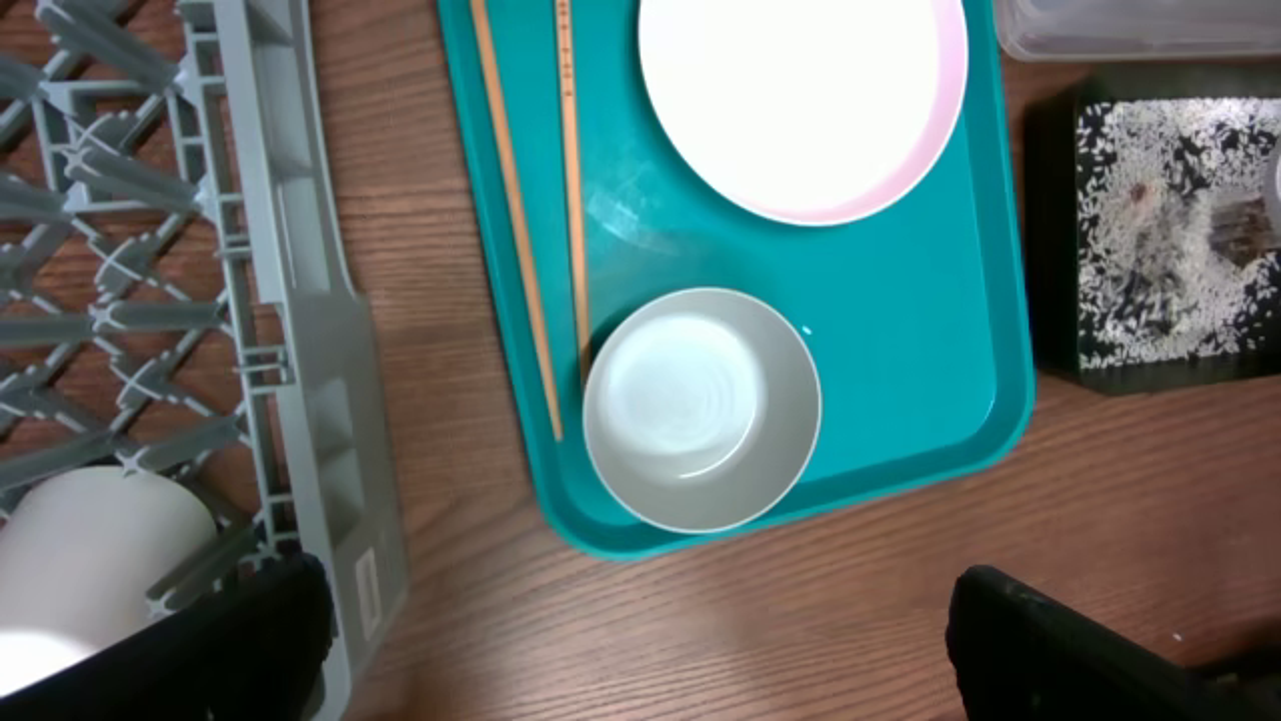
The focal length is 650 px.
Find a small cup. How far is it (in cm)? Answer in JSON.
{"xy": [705, 397], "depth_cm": 36.0}
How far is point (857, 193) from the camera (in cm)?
36.4
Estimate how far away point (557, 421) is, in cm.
34.7
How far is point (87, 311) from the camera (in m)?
0.299
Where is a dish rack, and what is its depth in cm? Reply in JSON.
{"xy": [261, 137], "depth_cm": 22.1}
